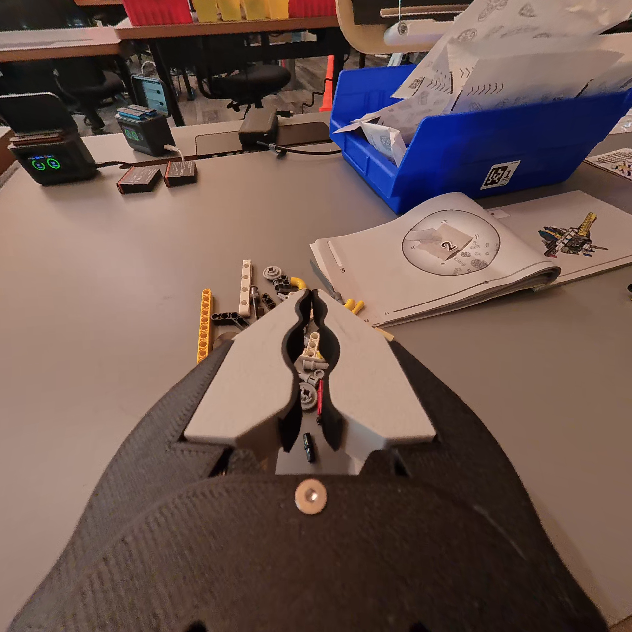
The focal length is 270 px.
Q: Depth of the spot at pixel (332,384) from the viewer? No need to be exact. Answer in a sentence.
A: The spot at pixel (332,384) lies at roughly 0.08 m from the camera.
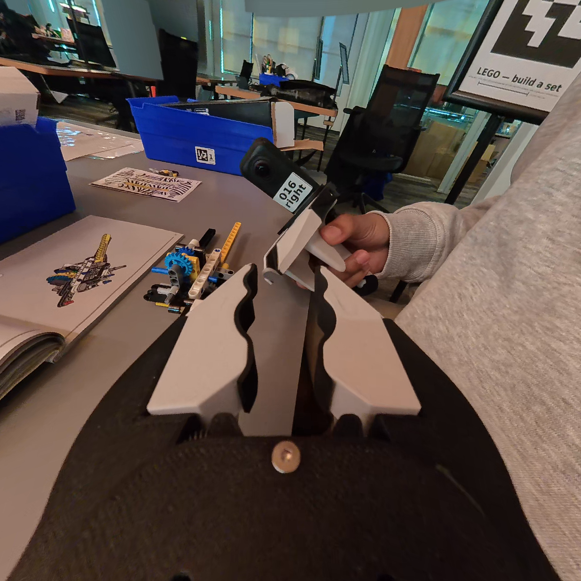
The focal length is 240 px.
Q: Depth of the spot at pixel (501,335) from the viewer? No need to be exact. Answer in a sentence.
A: The spot at pixel (501,335) lies at roughly 0.15 m from the camera.
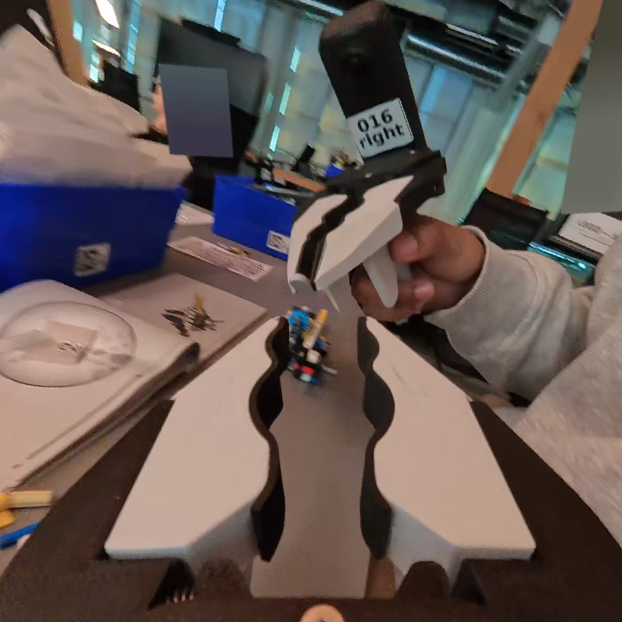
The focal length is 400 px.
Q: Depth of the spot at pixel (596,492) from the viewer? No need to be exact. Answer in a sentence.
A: The spot at pixel (596,492) lies at roughly 0.21 m from the camera.
